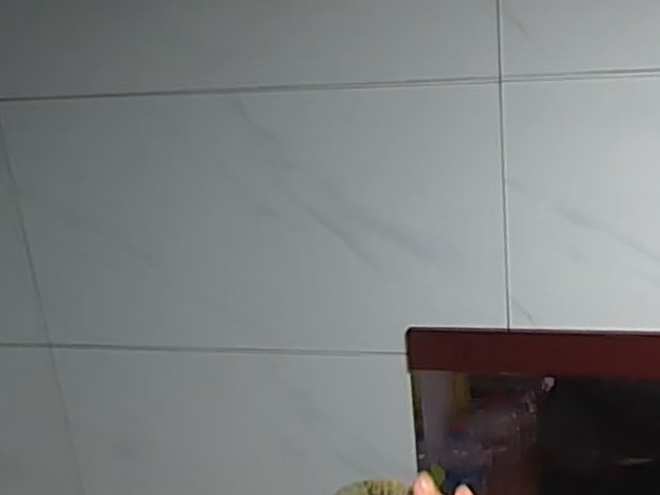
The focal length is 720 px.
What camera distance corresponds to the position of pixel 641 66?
69.7 cm

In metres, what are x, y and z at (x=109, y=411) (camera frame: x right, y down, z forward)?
(-0.306, 0.244, 1.133)

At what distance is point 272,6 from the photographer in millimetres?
811

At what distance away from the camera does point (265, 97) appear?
0.84 m

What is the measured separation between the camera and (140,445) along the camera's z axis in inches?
45.48

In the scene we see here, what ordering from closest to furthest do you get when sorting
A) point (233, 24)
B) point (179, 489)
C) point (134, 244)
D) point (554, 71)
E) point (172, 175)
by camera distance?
point (554, 71) → point (233, 24) → point (172, 175) → point (134, 244) → point (179, 489)

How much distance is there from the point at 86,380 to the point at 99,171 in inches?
12.07

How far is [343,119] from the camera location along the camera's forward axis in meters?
0.82

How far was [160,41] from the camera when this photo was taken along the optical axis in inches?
33.41

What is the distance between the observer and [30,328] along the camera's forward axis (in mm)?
1276

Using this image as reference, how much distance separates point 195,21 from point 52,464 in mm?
805

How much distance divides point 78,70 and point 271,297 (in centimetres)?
34.0

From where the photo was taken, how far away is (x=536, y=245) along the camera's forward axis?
0.76 metres

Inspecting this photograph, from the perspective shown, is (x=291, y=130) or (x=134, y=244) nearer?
(x=291, y=130)

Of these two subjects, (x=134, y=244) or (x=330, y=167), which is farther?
(x=134, y=244)

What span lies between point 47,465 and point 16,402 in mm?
119

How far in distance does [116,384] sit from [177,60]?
0.51m

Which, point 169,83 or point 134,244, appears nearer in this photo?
point 169,83

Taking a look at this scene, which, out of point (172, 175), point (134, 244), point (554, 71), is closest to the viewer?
point (554, 71)

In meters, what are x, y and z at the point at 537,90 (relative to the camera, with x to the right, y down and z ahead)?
(0.215, -0.162, 0.728)

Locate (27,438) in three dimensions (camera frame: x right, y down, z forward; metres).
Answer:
(-0.465, 0.313, 1.272)

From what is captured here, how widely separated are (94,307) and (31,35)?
0.35 m

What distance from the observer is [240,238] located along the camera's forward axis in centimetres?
97.5
